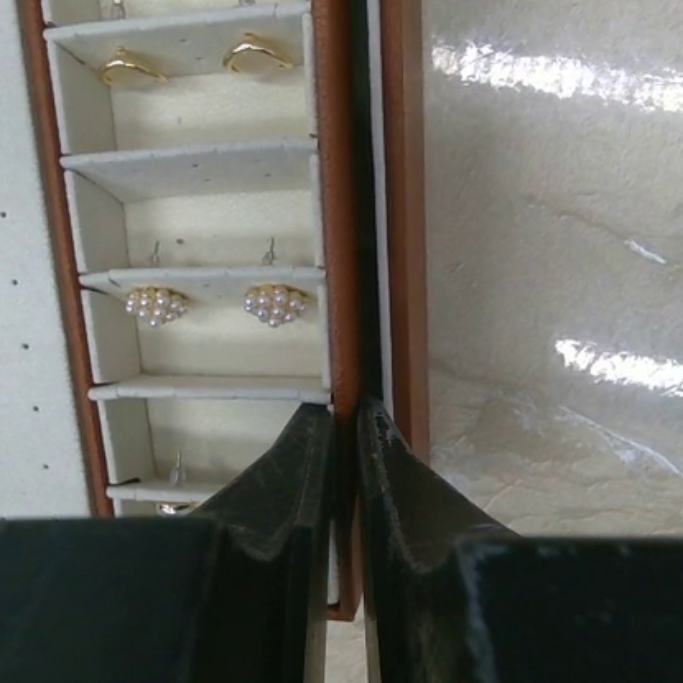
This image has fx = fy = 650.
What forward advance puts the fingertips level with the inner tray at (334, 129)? roughly 3.0 centimeters
